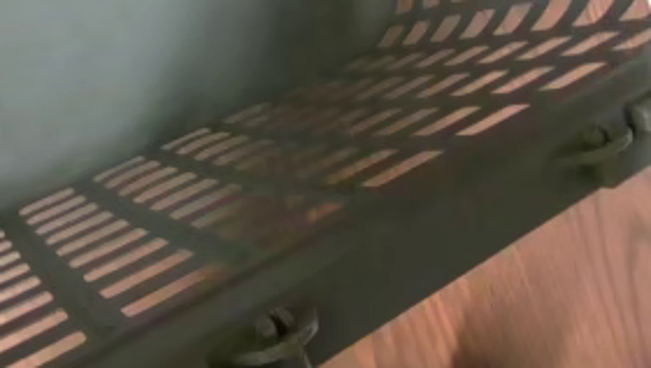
Prompt: The spot at x=424, y=334 and the spot at x=187, y=1: which is further from the camera?
Options: the spot at x=187, y=1 | the spot at x=424, y=334
Response: the spot at x=424, y=334

Prompt: Which is at less depth: the spot at x=363, y=231 or the spot at x=149, y=78?
Options: the spot at x=363, y=231 | the spot at x=149, y=78
Response: the spot at x=363, y=231

Prompt: Give me the range from the camera to the spot at x=426, y=366.
Options: 50.8 cm | 84.2 cm | 230.7 cm | 139.3 cm
Response: 50.8 cm

Prompt: Please compare the spot at x=426, y=217 and the spot at x=82, y=185 and say which is nearer to the camera.
Options: the spot at x=82, y=185 | the spot at x=426, y=217
Response: the spot at x=426, y=217

Prompt: Give an estimate of the distance between the spot at x=149, y=78 and the spot at x=363, y=231.
Options: 82.4 cm | 26.9 cm | 15.4 cm | 47.1 cm
Response: 26.9 cm

